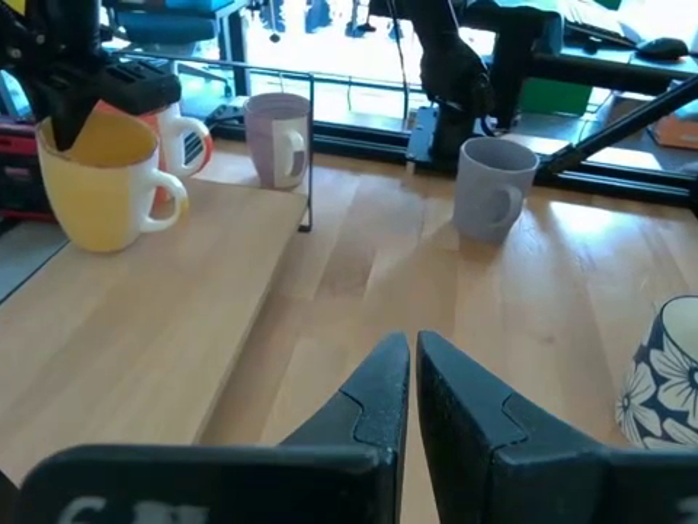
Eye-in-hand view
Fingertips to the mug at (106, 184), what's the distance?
349 mm
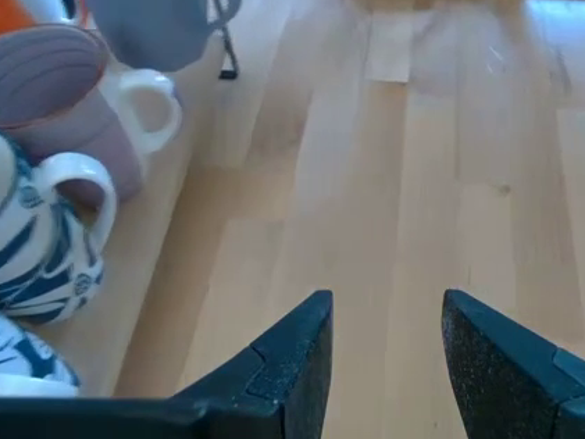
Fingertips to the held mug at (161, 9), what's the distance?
291 mm
